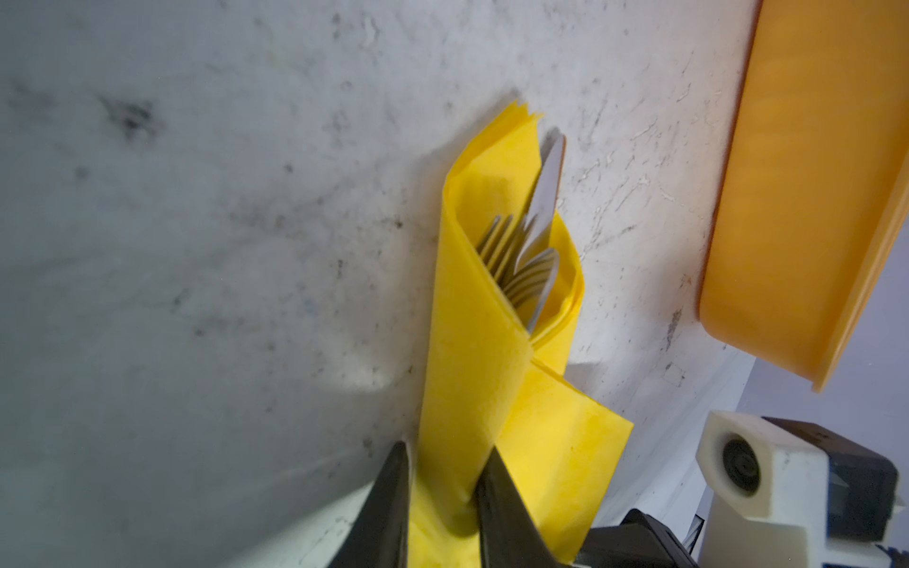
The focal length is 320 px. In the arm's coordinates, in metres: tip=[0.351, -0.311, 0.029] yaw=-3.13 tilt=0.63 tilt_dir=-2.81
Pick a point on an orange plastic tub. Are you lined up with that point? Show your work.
Orange plastic tub: pixel (815, 186)
Spot straight below the gripper: (443, 465)
Gap right in the image ≈ 0.191 m
Gap up in the image ≈ 0.073 m
Image right, in the arm's axes = (cos(yaw), sin(yaw)) = (cos(-3.13), sin(-3.13)) = (-1.000, -0.012)
Image up, in the arm's axes = (-sin(yaw), cos(yaw)) = (0.012, -1.000)
Move = gap right · image right + gap up · image up = 0.191 · (-1.000, -0.012) + 0.073 · (0.012, -1.000) = (-0.190, -0.075) m
New position = tip + move = (0.351, -0.311) + (-0.190, -0.075) = (0.161, -0.386) m
Distance to move = √((-0.190)² + (-0.075)²) = 0.204 m
Lined up (within 0.02 m)? 0.204 ≥ 0.02, so no
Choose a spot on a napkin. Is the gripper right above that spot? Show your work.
Napkin: pixel (500, 399)
Spot straight below the gripper: (443, 465)
Gap right in the image ≈ 0.005 m
Gap up in the image ≈ 0.028 m
Image right, in the arm's axes = (cos(yaw), sin(yaw)) = (cos(-3.13), sin(-3.13)) = (-1.000, -0.012)
Image up, in the arm's axes = (-sin(yaw), cos(yaw)) = (0.012, -1.000)
Move = gap right · image right + gap up · image up = 0.005 · (-1.000, -0.012) + 0.028 · (0.012, -1.000) = (-0.005, -0.028) m
New position = tip + move = (0.351, -0.311) + (-0.005, -0.028) = (0.346, -0.339) m
Distance to move = √((-0.005)² + (-0.028)²) = 0.028 m
Lined up (within 0.02 m)? 0.028 ≥ 0.02, so no
